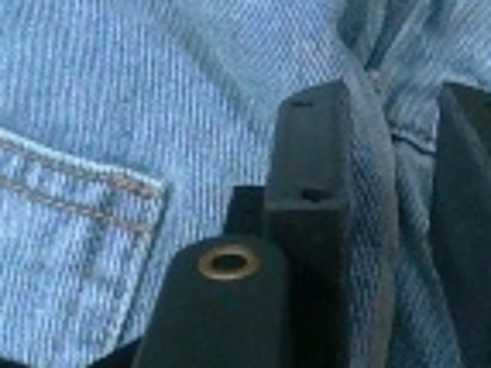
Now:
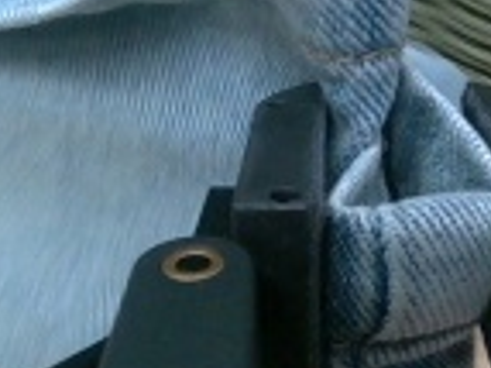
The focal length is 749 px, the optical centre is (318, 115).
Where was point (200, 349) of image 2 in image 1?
on the gripper
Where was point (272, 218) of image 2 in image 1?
on the gripper
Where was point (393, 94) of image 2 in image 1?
moved
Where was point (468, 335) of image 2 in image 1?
on the gripper
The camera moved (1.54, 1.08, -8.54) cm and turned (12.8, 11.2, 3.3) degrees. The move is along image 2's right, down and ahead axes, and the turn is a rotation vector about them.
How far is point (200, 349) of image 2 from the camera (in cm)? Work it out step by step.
Match in image 1: it moves with the camera, so can't triangulate
Estimated depth ≈ 5.9 cm
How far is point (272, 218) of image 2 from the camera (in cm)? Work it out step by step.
Match in image 1: it moves with the camera, so can't triangulate
Estimated depth ≈ 7.4 cm
